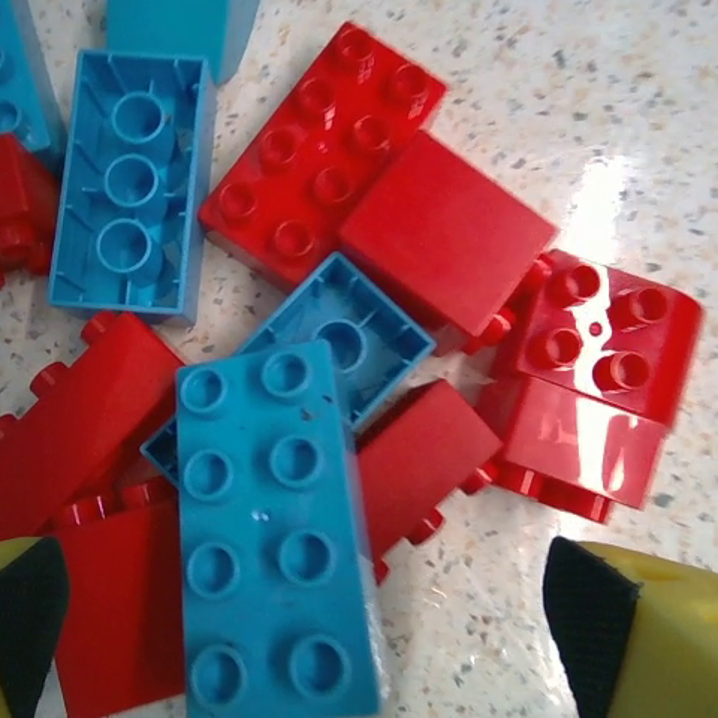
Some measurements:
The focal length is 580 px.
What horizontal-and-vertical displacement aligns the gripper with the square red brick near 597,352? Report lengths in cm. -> right: 6.7cm, then up: 1.3cm
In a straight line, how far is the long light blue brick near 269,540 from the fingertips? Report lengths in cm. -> 0.9cm
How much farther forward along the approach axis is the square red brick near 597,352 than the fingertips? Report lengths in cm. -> 5.4cm
